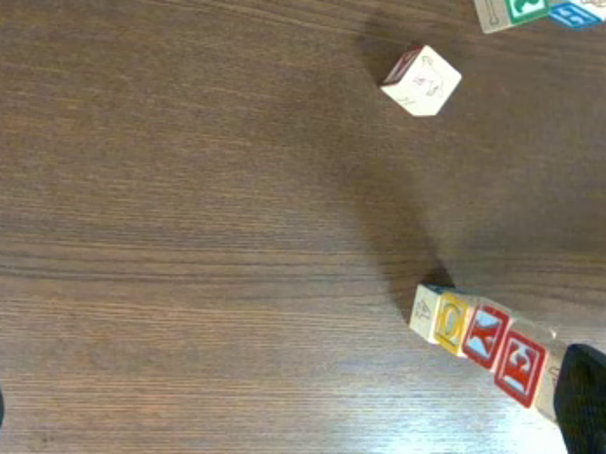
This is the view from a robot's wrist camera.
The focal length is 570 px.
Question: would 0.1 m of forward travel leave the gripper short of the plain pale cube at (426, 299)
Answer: Yep.

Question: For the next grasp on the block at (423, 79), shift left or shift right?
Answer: Right.

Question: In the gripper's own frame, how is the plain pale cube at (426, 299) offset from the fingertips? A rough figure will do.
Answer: Right: 9 cm / down: 15 cm / forward: 22 cm.

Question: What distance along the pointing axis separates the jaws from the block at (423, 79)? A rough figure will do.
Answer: 25 cm.

